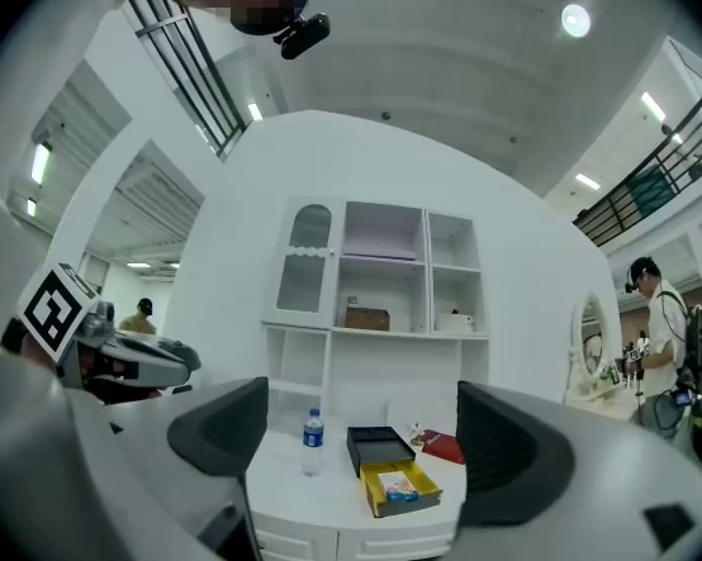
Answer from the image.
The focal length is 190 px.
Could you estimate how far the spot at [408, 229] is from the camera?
around 109.1cm
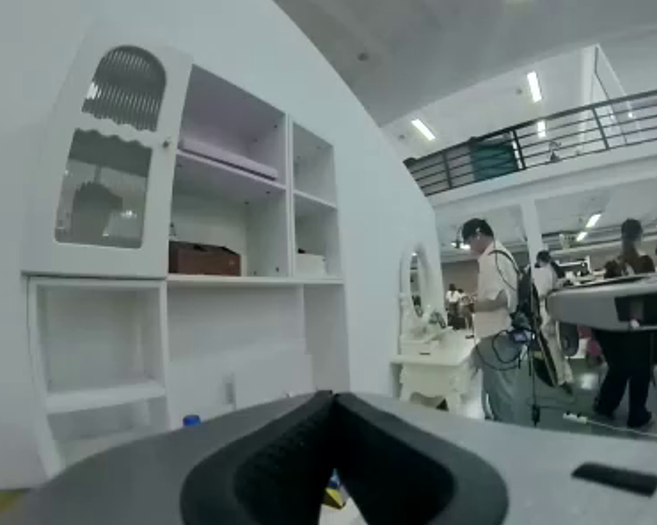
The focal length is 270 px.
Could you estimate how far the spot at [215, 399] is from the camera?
around 87.2cm
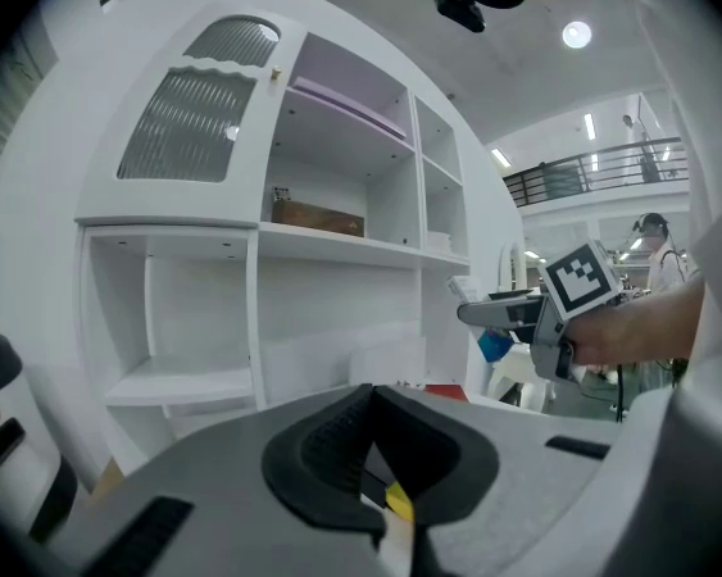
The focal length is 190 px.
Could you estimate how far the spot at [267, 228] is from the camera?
around 28.9cm
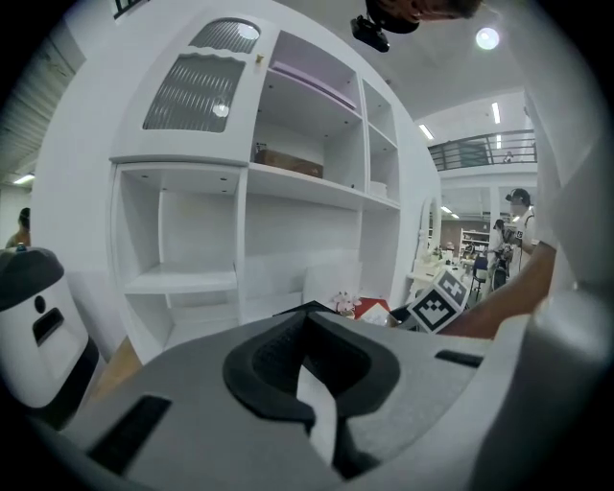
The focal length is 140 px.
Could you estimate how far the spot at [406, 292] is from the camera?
around 129.2cm
